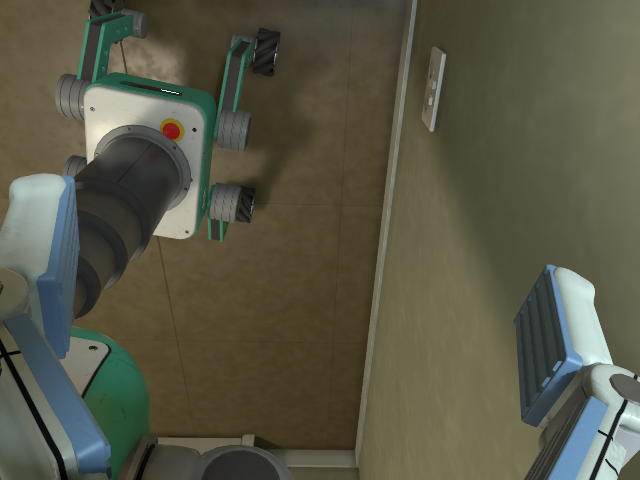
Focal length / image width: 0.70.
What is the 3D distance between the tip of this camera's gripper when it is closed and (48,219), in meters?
0.065

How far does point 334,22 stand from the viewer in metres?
1.159

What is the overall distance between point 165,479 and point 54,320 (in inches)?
12.80

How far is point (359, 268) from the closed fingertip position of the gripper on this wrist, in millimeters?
1450

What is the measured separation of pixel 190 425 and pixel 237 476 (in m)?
1.835

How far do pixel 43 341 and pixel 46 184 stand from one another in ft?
0.163

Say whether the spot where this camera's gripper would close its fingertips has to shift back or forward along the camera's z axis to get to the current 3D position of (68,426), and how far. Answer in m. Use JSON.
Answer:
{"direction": "back", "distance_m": 0.067}

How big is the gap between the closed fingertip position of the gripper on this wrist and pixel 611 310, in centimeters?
33.4

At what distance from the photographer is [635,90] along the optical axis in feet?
1.109

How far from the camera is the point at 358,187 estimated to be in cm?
140.5

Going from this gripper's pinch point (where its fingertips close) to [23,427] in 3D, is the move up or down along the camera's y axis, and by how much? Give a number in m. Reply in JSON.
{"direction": "down", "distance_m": 0.021}

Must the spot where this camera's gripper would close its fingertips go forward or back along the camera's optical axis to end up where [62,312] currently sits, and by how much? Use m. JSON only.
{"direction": "back", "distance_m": 0.039}

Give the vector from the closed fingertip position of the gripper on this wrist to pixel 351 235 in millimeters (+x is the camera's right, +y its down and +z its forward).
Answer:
(106, -19, 1370)

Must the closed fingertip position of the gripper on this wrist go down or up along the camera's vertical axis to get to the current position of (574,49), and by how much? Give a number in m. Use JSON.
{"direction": "up", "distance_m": 0.181}

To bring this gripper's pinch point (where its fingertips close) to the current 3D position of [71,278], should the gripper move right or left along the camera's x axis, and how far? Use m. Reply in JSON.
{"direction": "left", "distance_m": 0.055}

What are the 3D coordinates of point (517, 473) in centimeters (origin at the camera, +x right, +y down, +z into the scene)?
(22.5, 26.6, 51.4)

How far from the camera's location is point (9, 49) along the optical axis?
3.895 ft

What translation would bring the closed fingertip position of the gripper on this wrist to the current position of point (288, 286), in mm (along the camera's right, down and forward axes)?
(-111, 161, 1480)

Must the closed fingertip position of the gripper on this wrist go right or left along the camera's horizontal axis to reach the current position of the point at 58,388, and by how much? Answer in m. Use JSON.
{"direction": "left", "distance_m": 0.036}

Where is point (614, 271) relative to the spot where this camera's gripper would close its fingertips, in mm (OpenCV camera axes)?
(234, 20, 230)
